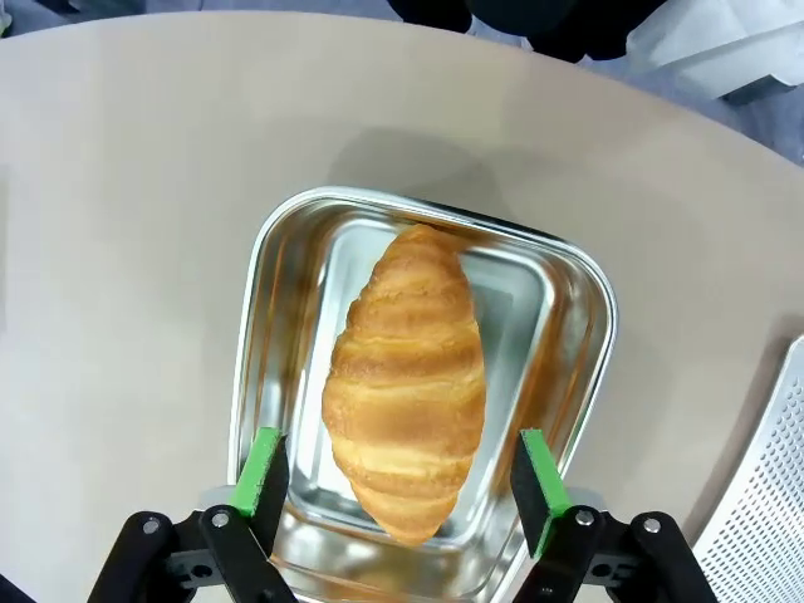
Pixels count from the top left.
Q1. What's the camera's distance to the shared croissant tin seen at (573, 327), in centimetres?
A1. ~17.1 cm

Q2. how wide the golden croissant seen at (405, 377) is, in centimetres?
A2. ~6.4 cm

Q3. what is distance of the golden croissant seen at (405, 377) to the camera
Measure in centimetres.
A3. ~16.6 cm

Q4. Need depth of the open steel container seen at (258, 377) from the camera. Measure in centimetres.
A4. ~17.4 cm

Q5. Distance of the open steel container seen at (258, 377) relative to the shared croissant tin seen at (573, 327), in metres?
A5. ~0.127 m

